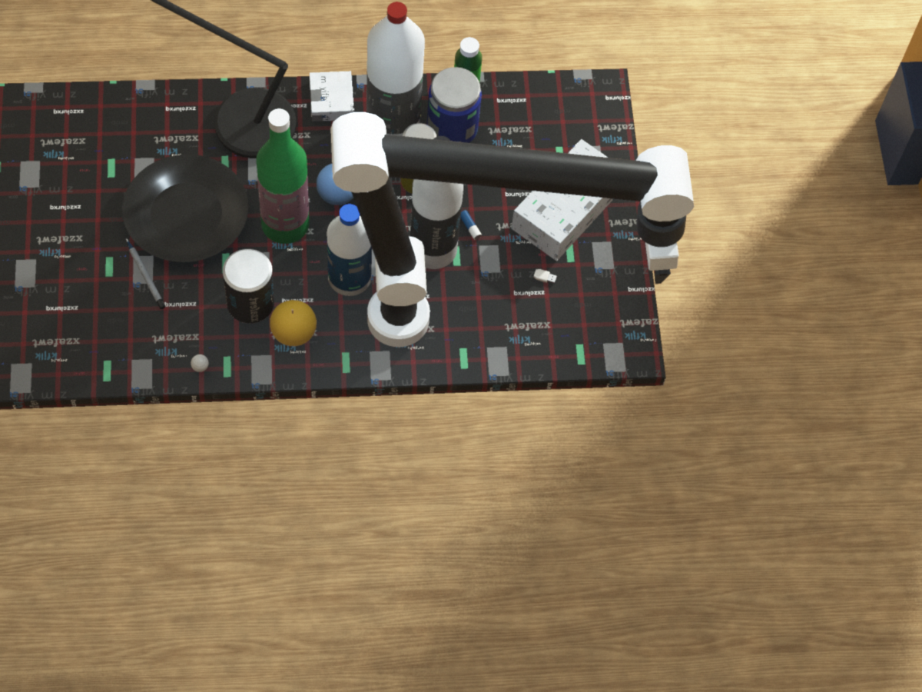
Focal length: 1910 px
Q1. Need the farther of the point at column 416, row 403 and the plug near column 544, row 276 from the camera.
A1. Between the point at column 416, row 403 and the plug near column 544, row 276, the more distant from the lens is the point at column 416, row 403.

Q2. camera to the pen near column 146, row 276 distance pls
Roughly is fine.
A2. The range from the camera to the pen near column 146, row 276 is 298 centimeters.

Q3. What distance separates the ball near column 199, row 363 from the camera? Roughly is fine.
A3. The camera is separated from the ball near column 199, row 363 by 290 centimeters.

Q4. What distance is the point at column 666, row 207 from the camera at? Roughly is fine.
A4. Along the camera's viewing axis, the point at column 666, row 207 is 266 centimeters out.

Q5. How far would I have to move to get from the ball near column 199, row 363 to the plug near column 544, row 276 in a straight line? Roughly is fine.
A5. The vector from the ball near column 199, row 363 to the plug near column 544, row 276 has a length of 56 centimeters.

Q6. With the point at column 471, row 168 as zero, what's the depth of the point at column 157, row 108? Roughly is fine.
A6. Behind the point at column 471, row 168, at a greater camera distance, sits the point at column 157, row 108, by 57 centimeters.

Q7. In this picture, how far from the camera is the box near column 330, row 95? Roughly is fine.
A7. The camera sees the box near column 330, row 95 at a depth of 313 centimeters.

